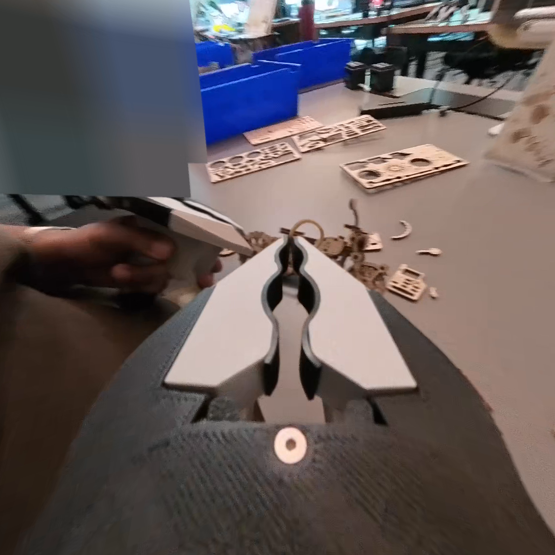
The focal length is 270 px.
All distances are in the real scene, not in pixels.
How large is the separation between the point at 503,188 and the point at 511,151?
62mm

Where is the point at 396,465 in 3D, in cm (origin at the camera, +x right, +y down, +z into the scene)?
(2.1, 3.3, 4.8)

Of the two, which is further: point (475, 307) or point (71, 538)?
point (475, 307)

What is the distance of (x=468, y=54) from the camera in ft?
5.033

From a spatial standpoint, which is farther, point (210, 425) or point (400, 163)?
point (400, 163)

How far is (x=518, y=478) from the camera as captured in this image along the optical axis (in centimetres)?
4.9

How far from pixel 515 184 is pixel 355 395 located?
41.1 cm

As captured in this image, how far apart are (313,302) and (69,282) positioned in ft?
0.882

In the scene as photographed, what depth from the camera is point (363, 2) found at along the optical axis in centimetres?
199.3

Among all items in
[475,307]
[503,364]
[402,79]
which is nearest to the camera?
[503,364]

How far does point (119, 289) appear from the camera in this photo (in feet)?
0.873

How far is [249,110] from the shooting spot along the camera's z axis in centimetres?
58.9

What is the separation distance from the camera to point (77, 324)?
0.214 metres

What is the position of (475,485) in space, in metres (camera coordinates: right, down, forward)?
(0.034, 0.035, 0.045)

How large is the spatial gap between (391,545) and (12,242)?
27.0cm

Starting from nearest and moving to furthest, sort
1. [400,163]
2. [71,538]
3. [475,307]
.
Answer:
[71,538] → [475,307] → [400,163]

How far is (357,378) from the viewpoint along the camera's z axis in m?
0.066

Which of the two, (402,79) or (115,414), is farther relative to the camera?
(402,79)

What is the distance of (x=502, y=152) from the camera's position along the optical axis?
13.18 inches

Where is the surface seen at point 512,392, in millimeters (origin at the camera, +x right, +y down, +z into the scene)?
(155, 75, 171)

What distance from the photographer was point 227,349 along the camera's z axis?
0.075m

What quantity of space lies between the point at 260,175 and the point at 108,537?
462 mm

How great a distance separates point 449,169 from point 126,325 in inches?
17.66
